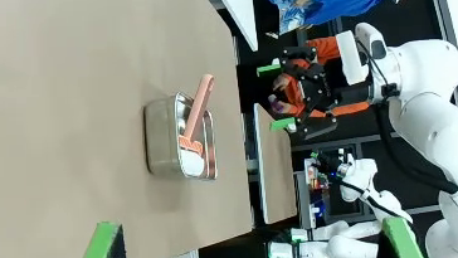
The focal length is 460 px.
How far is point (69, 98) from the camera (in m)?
0.470
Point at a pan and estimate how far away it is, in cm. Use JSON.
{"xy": [161, 134], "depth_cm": 63.6}
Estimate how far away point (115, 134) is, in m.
0.564
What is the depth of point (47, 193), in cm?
40.2
